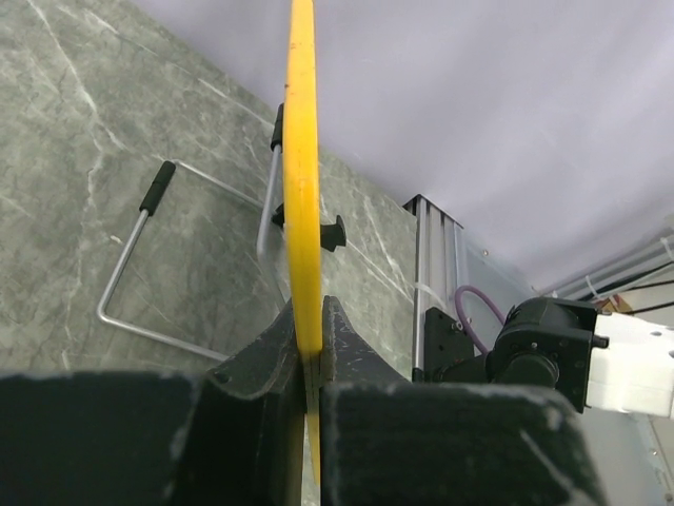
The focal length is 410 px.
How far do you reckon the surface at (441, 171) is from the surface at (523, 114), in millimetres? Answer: 120 millimetres
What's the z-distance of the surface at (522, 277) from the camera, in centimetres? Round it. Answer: 67 centimetres
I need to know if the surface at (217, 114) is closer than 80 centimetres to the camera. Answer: yes
